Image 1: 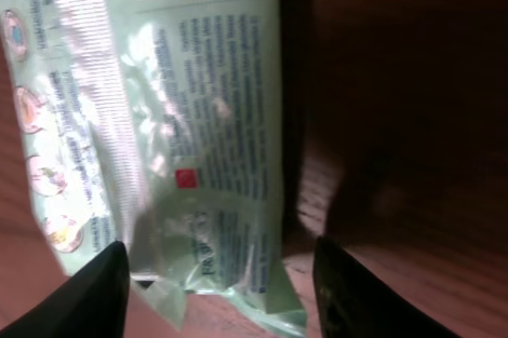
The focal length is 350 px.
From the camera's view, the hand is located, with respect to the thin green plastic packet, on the right.
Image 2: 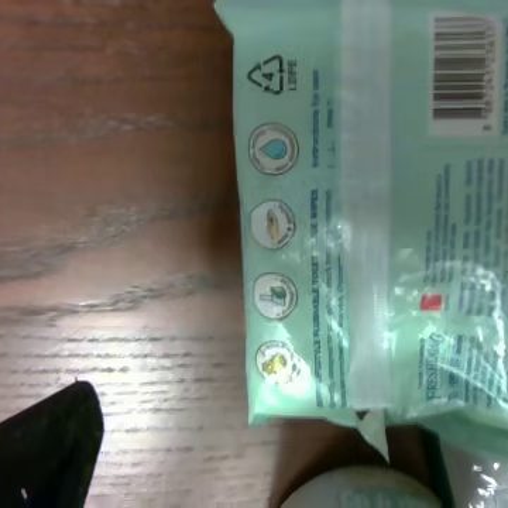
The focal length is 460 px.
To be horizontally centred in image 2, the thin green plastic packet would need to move left.
